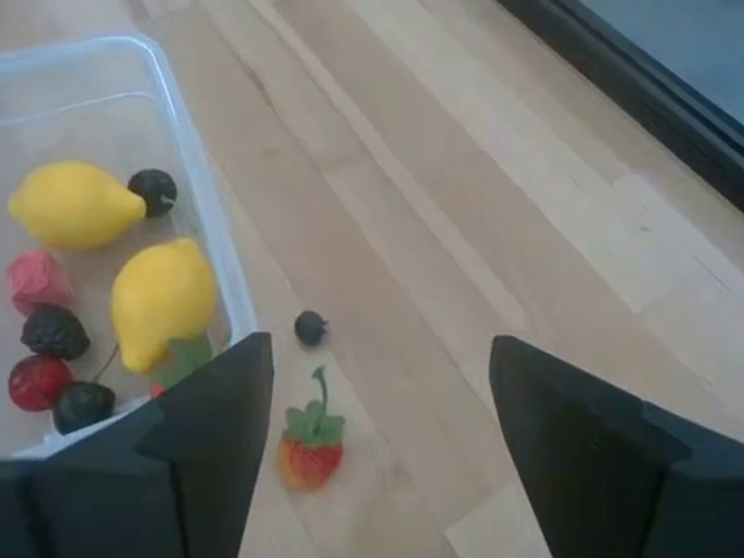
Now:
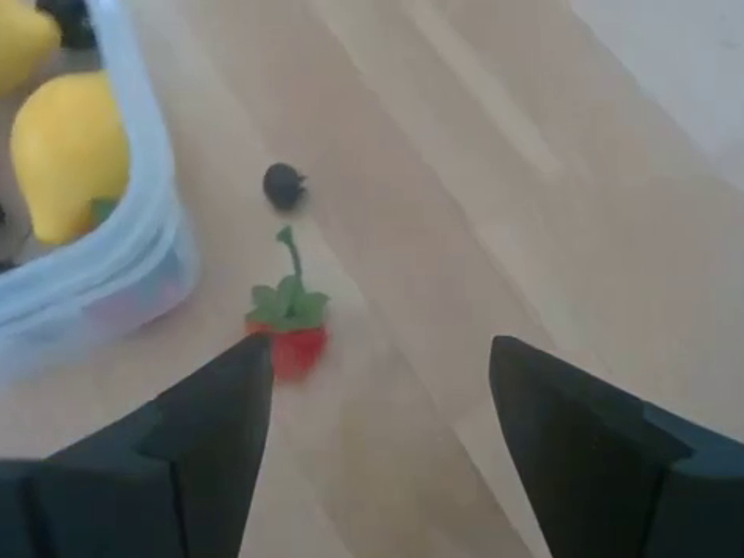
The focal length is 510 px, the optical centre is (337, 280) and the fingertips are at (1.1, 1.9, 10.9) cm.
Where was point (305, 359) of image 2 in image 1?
[326, 471]
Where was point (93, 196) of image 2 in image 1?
[171, 335]
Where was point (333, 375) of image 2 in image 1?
[348, 489]
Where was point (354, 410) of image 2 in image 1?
[364, 517]
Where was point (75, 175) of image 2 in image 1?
[160, 320]
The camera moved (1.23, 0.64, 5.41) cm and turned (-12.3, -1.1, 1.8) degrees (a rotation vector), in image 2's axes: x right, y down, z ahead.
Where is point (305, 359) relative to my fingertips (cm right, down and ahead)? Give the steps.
Same point in image 1: (326, 471)
Lens distortion: small
With the camera's turn undone = (326, 471) rotated by (12.3, 1.1, -1.8) degrees = (340, 354)
Parallax in x = 340 - 305 = 35 px
Pixels from centre = 340 - 337 = 3 px
Depth = (focal length * move right - pixels from centre * move ahead) / parallax = (510 * 1.23 - 3 * 5.41) / 35 = (627.3 - 16.23) / 35 = 611.07 / 35 = 17.5 cm
Right of the camera = (x - centre x) * depth / focal length = (305 - 337) * 17.5 / 510 = -1.1 cm
Down from the camera = (y - centre y) * depth / focal length = (359 - 280) * 17.5 / 510 = 2.7 cm
Offset = (right, down, depth) - fingertips = (-1.1, 2.7, 17.5) - (1.1, 1.9, 10.9) = (-2.2, 0.8, 6.6) cm
Would closing now pinch that exact spot? no
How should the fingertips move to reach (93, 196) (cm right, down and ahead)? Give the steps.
Same point in image 1: (171, 335)
Lens distortion: small
With the camera's turn undone = (171, 335) rotated by (12.3, 1.1, -1.8) degrees = (182, 230)
Parallax in x = 182 - 93 = 89 px
Pixels from centre = 182 - 337 = -155 px
Depth = (focal length * move right - pixels from centre * move ahead) / parallax = (510 * 1.23 - (-155) * 5.41) / 89 = (627.3 - (-838.55)) / 89 = 1465.85 / 89 = 16.5 cm
Right of the camera = (x - centre x) * depth / focal length = (93 - 337) * 16.5 / 510 = -7.9 cm
Down from the camera = (y - centre y) * depth / focal length = (196 - 280) * 16.5 / 510 = -2.7 cm
Offset = (right, down, depth) - fingertips = (-7.9, -2.7, 16.5) - (1.1, 1.9, 10.9) = (-9.0, -4.6, 5.6) cm
Would closing now pinch that exact spot? no
